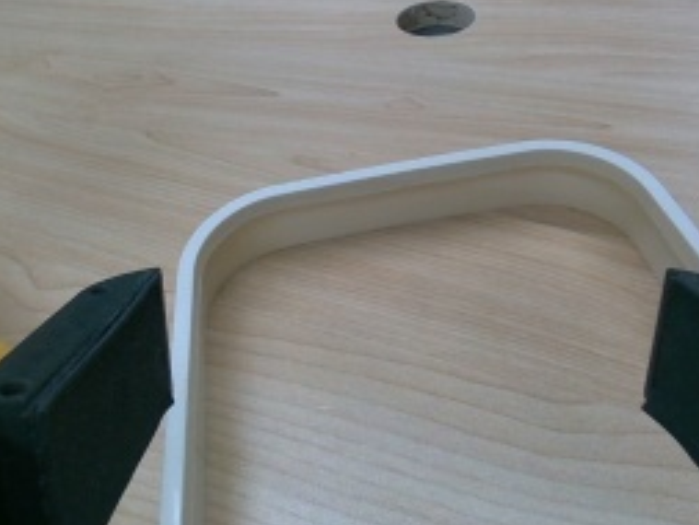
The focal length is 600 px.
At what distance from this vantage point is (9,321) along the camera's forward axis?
245 millimetres

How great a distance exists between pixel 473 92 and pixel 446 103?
1.8 cm

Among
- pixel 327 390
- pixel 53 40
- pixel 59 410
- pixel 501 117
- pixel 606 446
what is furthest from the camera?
pixel 53 40

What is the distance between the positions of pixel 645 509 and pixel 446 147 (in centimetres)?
17.9

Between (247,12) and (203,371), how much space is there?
0.300m

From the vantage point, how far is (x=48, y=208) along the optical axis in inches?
11.54

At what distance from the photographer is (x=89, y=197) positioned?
296mm

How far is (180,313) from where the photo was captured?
19.4 centimetres

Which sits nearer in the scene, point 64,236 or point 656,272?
point 656,272

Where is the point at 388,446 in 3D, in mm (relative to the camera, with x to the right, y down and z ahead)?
(12, 58, 189)

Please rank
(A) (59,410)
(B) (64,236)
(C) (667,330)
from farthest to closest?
(B) (64,236), (C) (667,330), (A) (59,410)

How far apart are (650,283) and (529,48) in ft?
0.596

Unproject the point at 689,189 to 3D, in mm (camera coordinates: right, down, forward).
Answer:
(144, -31, 251)

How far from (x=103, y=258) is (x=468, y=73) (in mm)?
215

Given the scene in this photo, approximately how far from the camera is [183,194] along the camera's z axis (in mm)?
289

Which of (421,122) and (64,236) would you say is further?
(421,122)

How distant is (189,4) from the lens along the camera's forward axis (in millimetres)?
442

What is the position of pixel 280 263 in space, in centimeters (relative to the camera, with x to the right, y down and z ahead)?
(-2.8, 0.1, 24.9)

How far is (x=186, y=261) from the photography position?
8.21 inches

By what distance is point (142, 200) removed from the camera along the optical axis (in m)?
0.289

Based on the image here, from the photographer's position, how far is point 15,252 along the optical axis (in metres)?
0.274

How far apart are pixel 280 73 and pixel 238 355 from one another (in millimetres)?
201

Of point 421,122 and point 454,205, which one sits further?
point 421,122
